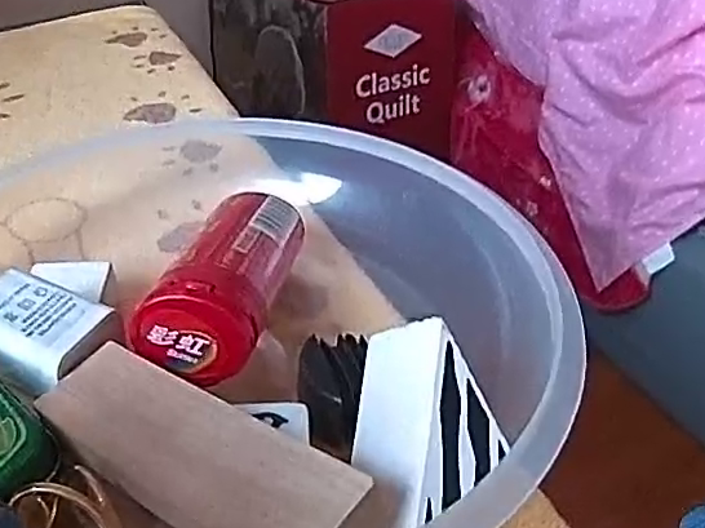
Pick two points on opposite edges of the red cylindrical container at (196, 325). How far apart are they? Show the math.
True size ≈ 3.1 cm
Opposite edges: (177, 258), (268, 307)
Size in pixels = √((268 - 177)² + (307 - 258)²) = 103 px
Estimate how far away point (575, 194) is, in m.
1.233
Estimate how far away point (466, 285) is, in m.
0.267
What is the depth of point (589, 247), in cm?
122.4
